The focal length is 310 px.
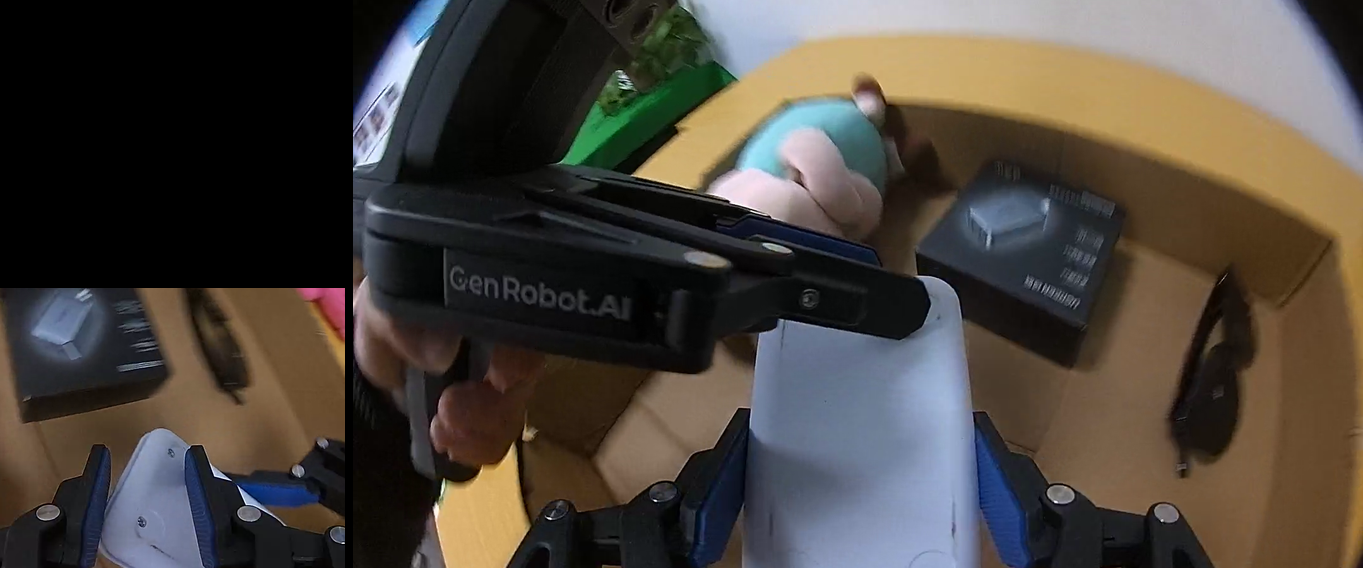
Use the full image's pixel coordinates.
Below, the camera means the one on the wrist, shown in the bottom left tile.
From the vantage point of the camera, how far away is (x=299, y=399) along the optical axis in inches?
12.24

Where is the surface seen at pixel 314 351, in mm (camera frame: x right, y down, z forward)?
(143, -70, 279)

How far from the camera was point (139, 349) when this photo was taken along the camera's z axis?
0.615 ft

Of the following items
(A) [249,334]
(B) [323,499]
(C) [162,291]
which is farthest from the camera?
(A) [249,334]

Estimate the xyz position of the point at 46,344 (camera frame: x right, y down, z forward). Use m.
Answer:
(-0.069, -0.044, 0.155)

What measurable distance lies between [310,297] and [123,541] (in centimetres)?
48.2

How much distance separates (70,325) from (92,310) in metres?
0.020

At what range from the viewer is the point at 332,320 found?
0.449m

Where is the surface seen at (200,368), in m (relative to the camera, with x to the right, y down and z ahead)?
(0.025, -0.053, 0.269)

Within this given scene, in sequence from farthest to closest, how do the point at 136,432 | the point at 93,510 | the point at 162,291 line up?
the point at 162,291 → the point at 136,432 → the point at 93,510

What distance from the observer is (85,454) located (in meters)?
0.196

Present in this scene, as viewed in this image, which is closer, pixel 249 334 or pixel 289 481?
pixel 289 481

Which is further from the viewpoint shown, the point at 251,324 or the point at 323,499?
the point at 251,324

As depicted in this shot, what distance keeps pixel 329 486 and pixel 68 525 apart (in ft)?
0.381

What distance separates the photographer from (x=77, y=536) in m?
0.074

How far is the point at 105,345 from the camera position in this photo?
0.574 feet

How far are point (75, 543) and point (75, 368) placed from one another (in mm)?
112

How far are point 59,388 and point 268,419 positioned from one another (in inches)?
8.30

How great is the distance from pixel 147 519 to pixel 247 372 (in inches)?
7.86

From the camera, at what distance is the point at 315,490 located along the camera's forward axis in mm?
135

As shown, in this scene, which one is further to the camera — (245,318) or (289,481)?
(245,318)

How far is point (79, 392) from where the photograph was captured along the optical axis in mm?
162

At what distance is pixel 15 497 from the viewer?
165 mm
